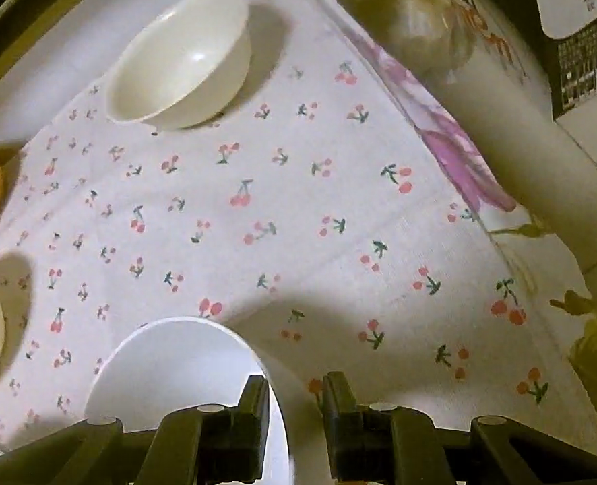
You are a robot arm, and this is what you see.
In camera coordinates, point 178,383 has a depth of 17.9 cm.
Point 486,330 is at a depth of 17.2 cm.
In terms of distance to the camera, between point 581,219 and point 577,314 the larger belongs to point 581,219.
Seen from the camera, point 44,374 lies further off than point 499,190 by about 7.2 cm.
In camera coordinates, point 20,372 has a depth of 29.2 cm.
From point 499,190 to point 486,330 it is 6.8 cm.
